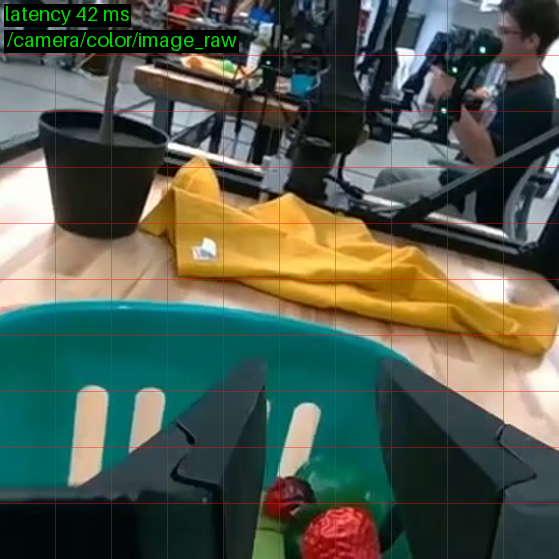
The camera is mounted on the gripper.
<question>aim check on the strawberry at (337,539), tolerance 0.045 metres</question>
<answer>no</answer>
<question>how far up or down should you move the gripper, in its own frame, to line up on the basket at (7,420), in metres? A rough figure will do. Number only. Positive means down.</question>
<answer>+0.07</answer>
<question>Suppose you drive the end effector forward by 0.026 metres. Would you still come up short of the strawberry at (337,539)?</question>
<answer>yes</answer>
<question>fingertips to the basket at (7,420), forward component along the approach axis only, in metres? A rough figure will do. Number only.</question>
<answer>0.09</answer>
